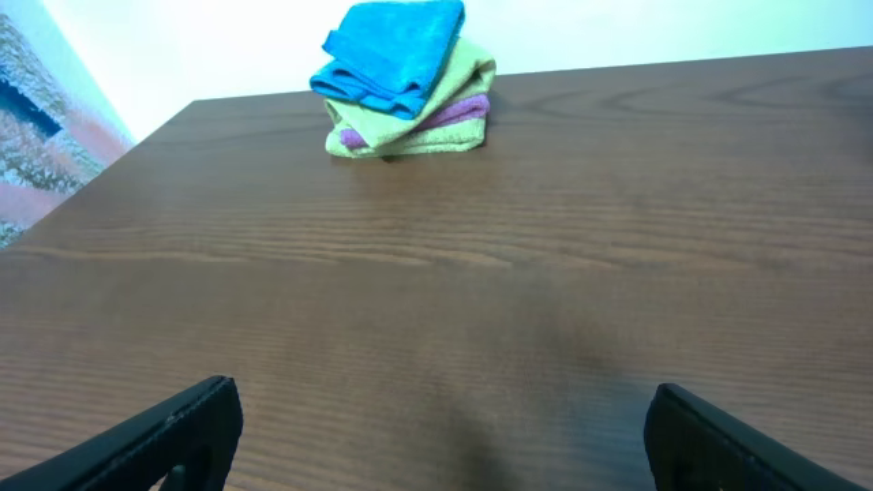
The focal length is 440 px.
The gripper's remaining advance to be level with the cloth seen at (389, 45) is 40.1 cm.
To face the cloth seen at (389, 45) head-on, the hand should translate 5.0 cm to the left and 5.8 cm up.
